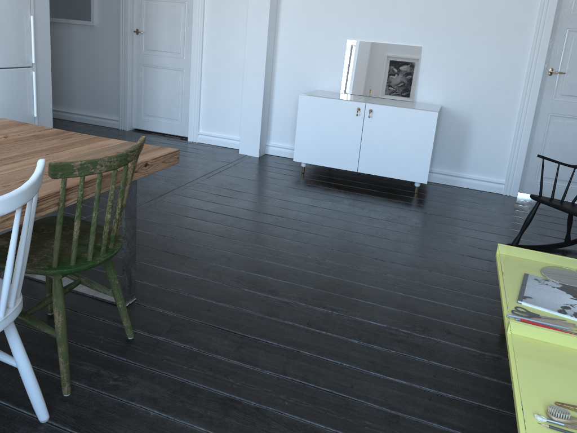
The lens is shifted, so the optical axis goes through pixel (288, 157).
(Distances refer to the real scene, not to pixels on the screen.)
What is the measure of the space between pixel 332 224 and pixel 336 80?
1871mm

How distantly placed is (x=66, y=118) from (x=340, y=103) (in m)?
3.59

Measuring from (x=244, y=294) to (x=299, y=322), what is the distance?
337 mm

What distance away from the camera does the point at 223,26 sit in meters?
5.13

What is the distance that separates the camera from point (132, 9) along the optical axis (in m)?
5.50

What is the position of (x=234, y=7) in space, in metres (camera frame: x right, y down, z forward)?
(-0.55, -1.53, 5.05)

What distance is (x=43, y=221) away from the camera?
196 centimetres

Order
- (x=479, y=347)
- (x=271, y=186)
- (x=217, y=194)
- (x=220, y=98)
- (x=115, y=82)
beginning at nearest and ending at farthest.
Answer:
1. (x=479, y=347)
2. (x=217, y=194)
3. (x=271, y=186)
4. (x=220, y=98)
5. (x=115, y=82)

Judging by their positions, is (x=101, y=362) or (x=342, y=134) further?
(x=342, y=134)

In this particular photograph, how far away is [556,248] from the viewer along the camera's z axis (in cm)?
334

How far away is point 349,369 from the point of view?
1.94 metres

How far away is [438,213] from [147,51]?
11.9 feet

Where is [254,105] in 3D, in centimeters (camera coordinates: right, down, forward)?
(-34, -52, 497)

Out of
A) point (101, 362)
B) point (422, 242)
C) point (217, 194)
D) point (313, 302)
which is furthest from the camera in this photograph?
point (217, 194)

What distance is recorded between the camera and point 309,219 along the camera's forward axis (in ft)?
11.4

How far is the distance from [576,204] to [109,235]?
113 inches

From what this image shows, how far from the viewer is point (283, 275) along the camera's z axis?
264 centimetres

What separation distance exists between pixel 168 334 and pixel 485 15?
370cm

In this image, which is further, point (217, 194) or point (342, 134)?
point (342, 134)

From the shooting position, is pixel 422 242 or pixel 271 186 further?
pixel 271 186

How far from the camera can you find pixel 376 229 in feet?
11.2

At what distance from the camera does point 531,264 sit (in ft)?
28.9

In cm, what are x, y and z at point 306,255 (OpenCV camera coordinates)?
(11, 57, 290)
